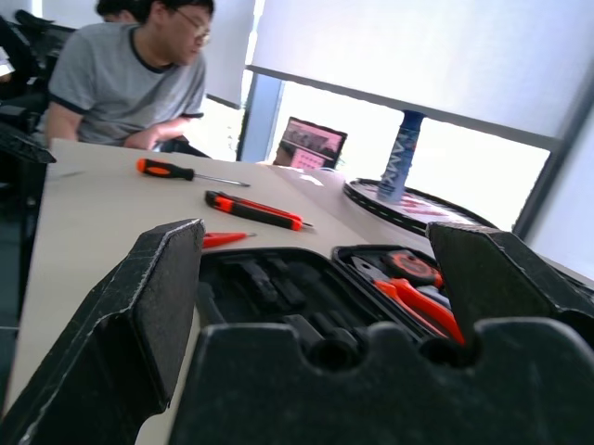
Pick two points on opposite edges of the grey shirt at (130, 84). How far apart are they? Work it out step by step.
Physical size ≈ 50.2 cm
Endpoints: (50, 82), (204, 87)
Size in the image = sqrt((204 - 50)^2 + (87 - 82)^2) = 154 px
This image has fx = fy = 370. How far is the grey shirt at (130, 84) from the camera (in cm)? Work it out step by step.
Depth = focal length * physical size / size in the image = 370 * 50.2 / 154 = 120.6 cm
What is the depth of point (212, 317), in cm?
24.4
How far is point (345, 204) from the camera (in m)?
0.66
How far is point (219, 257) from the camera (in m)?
0.31
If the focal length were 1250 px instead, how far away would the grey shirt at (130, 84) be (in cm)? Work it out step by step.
Depth = focal length * physical size / size in the image = 1250 * 50.2 / 154 = 407.5 cm
